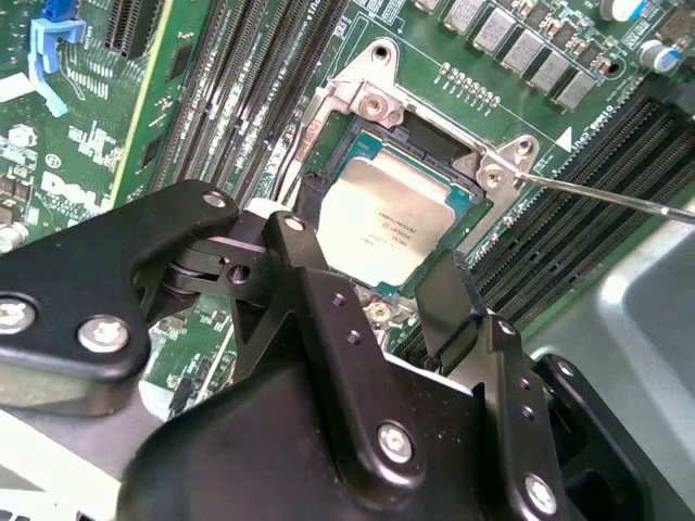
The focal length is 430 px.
does the camera sit more than 20 centimeters from the cpu seen at column 387, row 221
(Y/N)
Answer: N
does the camera sit more than 40 centimeters from the point at column 580, row 266
(Y/N)
Answer: N
does the camera sit more than 40 centimeters from the point at column 338, row 245
(Y/N)
Answer: N
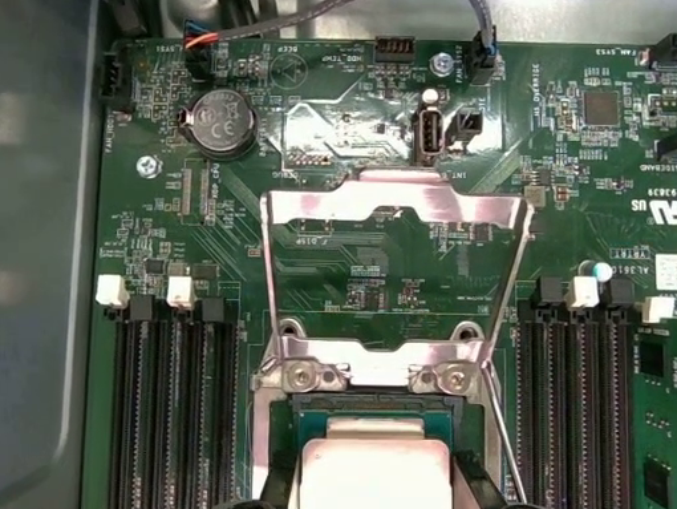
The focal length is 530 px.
does the camera sit more than 10 centimeters from the motherboard seen at column 603, row 190
(Y/N)
Answer: Y
does the camera sit more than 9 centimeters from the point at column 120, row 130
(Y/N)
Answer: Y
does the camera sit more than 6 centimeters from the point at column 328, row 445
(Y/N)
Answer: Y
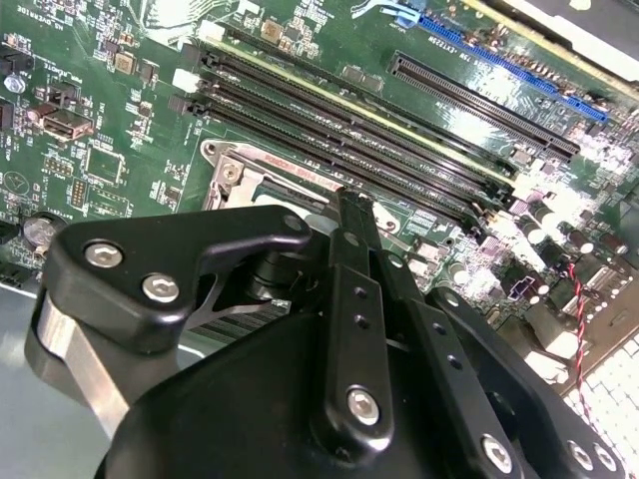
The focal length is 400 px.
does the camera sit more than 40 centimeters from the point at column 516, row 88
(Y/N)
Answer: N
does the camera sit more than 40 centimeters from the motherboard seen at column 469, row 199
(Y/N)
Answer: N
does the camera sit more than 14 centimeters from the point at column 223, row 232
(Y/N)
Answer: N
